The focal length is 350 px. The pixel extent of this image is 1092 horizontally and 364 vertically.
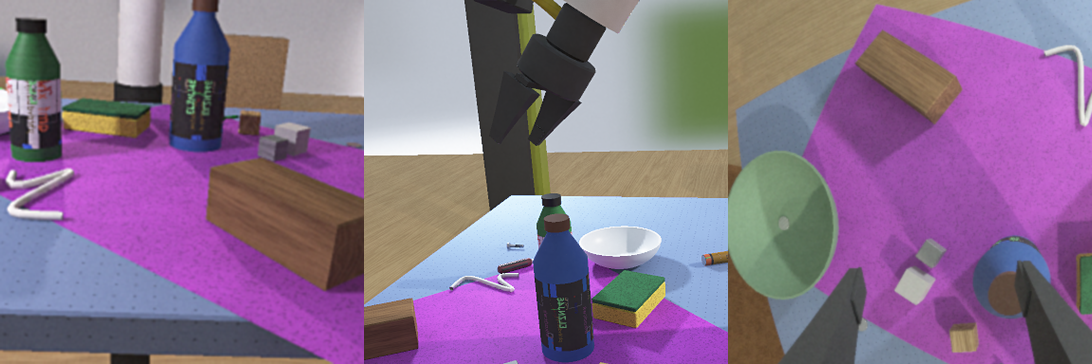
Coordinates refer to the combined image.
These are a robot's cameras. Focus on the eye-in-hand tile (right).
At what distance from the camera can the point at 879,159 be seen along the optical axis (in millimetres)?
448

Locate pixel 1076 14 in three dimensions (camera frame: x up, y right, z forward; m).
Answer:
(0.225, 0.218, 0.385)

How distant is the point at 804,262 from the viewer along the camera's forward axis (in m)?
0.461

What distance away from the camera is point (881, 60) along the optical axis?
409mm

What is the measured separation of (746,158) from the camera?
20.65 inches

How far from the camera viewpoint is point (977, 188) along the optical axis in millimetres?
405

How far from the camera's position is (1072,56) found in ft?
1.255

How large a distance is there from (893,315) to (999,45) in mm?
375

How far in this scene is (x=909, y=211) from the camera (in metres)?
0.428

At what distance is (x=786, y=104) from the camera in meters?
0.509

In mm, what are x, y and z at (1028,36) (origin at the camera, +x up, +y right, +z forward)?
(190, 152, 403)

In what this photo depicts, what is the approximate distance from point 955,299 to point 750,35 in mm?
1671

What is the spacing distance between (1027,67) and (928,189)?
19.7 cm

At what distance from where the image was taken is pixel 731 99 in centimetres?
150.5

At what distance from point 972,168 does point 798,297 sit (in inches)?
12.13

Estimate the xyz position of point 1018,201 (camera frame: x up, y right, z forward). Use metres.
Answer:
(-0.024, 0.126, 0.388)
